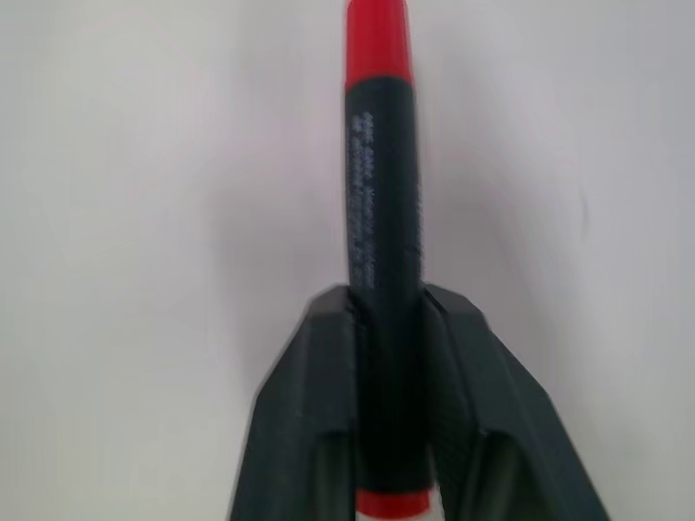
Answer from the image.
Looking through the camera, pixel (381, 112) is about 8.5 centimeters away.
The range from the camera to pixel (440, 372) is 6.7 centimeters.
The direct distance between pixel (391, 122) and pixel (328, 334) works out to 4.4 centimeters.
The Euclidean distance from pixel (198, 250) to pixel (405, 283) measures 7.1 centimeters.
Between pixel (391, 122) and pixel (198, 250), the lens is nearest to pixel (391, 122).
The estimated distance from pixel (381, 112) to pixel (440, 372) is 5.1 centimeters.
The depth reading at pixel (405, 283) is 8.1 centimeters.
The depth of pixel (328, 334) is 6.8 centimeters.
